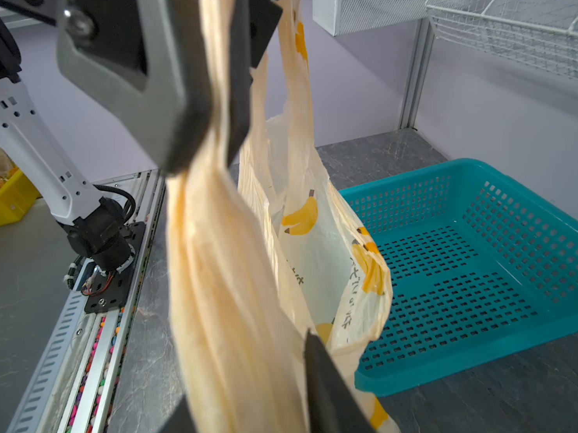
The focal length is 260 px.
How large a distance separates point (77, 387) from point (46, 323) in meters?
0.149

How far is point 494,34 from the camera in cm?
35.5

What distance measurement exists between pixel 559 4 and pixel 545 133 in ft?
0.580

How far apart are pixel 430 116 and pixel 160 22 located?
81.6 centimetres

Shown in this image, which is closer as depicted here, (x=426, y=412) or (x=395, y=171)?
(x=426, y=412)

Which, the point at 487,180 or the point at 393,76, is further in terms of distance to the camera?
the point at 393,76

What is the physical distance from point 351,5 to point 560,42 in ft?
0.966

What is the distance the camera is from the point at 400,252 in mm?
482

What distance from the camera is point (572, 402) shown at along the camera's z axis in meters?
0.336

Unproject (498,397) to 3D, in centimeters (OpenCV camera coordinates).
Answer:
(24.3, 19.8, 34.2)

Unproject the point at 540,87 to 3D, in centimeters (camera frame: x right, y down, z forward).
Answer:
(41.6, -20.2, 46.4)

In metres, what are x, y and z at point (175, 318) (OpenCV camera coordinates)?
(-0.027, 0.023, 0.062)

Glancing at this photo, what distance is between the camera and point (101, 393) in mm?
365

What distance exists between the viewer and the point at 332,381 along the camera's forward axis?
0.072 metres

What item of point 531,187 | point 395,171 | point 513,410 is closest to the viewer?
point 513,410

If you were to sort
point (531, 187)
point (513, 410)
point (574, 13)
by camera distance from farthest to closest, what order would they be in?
point (531, 187) > point (574, 13) > point (513, 410)

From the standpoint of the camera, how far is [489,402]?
339 mm

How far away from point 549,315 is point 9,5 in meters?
0.577

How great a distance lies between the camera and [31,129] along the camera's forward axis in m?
0.298

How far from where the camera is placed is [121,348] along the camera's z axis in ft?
1.332

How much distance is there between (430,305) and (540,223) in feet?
0.598

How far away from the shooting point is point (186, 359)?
0.199 ft

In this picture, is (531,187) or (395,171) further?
(395,171)
